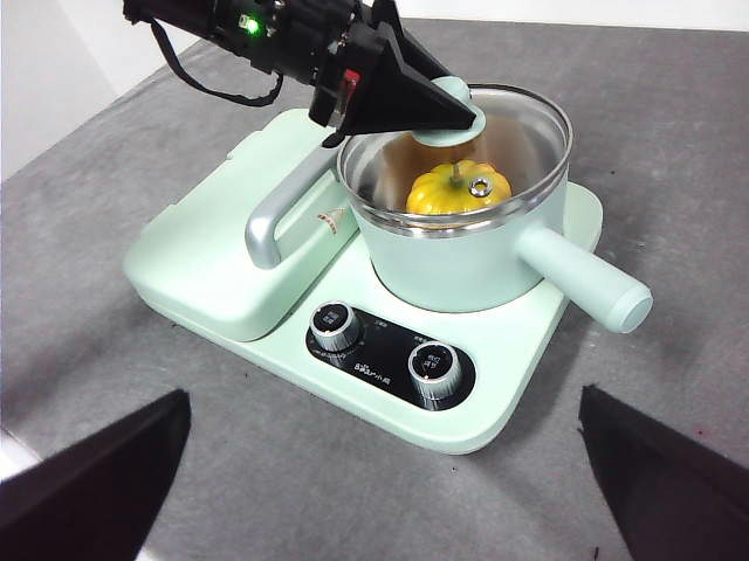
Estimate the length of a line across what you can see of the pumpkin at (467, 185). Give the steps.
Real size ≈ 7.3 cm
Opposite edges: (407, 196), (506, 178)
Size in pixels = sqrt((506 - 407)^2 + (196 - 178)^2) = 101 px
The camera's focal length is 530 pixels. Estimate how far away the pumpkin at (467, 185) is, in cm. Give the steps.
Depth = focal length * real size / size in pixels = 530 * 7.3 / 101 = 38.3 cm
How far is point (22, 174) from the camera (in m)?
0.781
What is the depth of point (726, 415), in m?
0.352
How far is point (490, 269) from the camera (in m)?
0.350
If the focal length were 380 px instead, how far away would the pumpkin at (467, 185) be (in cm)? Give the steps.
Depth = focal length * real size / size in pixels = 380 * 7.3 / 101 = 27.5 cm
